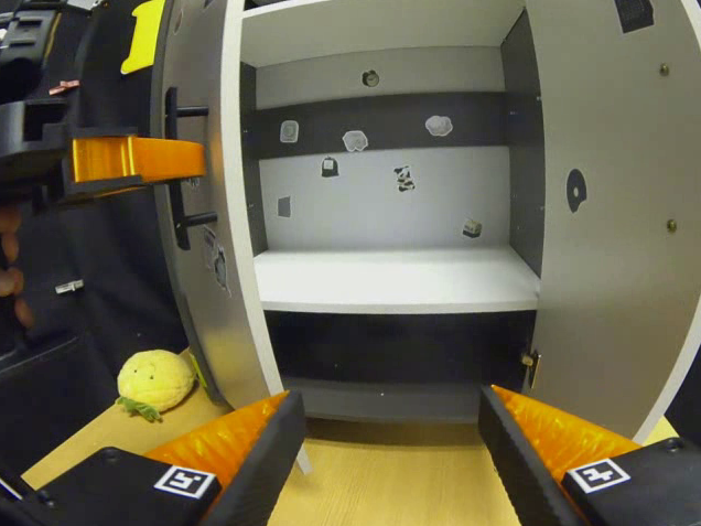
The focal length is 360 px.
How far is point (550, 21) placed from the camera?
21.3cm

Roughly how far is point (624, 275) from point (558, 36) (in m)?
0.24

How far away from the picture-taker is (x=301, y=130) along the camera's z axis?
614 millimetres

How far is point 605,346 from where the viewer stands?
204 millimetres

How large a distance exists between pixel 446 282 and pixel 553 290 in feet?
0.49

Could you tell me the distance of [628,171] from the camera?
0.535 ft

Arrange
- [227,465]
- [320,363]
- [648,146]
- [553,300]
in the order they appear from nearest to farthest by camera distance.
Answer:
[227,465]
[648,146]
[553,300]
[320,363]

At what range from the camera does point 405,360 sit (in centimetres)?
60.2

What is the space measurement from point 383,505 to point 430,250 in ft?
1.58

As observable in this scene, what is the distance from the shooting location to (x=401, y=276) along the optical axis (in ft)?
1.58

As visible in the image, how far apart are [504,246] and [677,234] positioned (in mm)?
477

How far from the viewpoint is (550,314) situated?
1.069 feet

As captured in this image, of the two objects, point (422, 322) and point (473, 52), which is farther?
point (422, 322)

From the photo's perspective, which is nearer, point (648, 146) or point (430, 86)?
point (648, 146)

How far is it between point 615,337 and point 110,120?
1.11m

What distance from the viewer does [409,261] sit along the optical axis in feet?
1.78

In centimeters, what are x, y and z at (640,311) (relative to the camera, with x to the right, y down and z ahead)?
(17.4, 3.8, 15.9)

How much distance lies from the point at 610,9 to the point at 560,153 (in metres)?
0.17

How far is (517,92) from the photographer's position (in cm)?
42.4

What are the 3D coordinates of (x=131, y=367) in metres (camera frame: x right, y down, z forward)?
(-0.443, 0.244, 0.582)

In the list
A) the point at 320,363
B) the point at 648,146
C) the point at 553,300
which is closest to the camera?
the point at 648,146

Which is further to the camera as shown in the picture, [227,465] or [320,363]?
[320,363]

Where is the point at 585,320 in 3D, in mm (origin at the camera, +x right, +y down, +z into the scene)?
(191, 58, 241)
